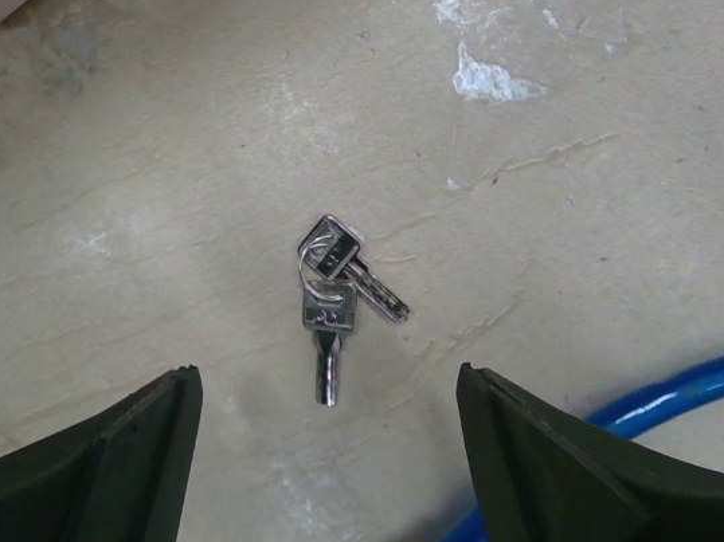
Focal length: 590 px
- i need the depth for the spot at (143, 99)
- 18.9 centimeters
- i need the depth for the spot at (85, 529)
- 7.6 centimeters
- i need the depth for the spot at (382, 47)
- 18.6 centimeters
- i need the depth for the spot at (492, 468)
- 11.7 centimeters
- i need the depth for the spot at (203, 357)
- 19.4 centimeters
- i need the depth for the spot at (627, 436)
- 18.3 centimeters
